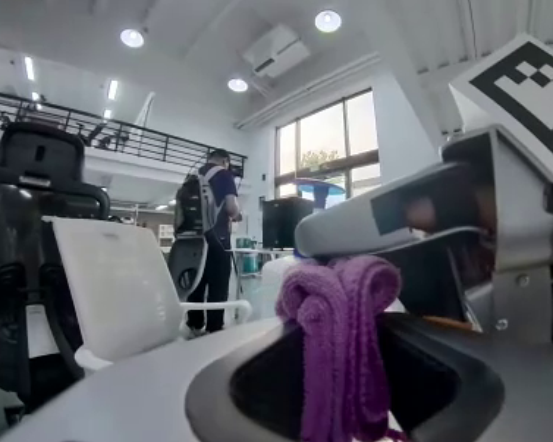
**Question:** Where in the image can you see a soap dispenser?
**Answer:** This photo doesn't show any soap dispenser.

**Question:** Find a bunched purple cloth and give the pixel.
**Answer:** (341, 338)

